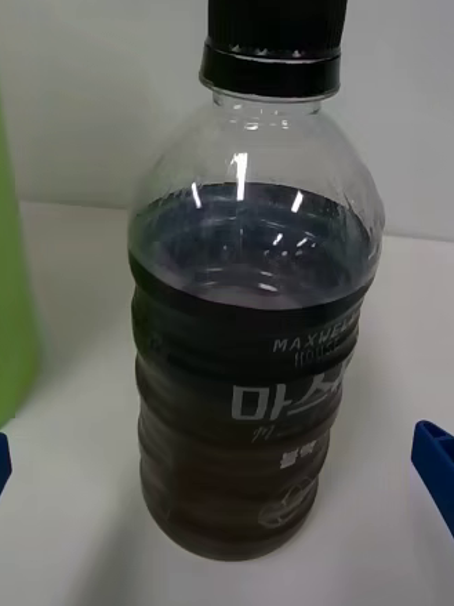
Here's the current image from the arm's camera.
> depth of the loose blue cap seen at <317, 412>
The camera can't see the loose blue cap from here.
> Locate a dark cap and estimate the distance from the camera (inches).
<276, 32>, 4 inches
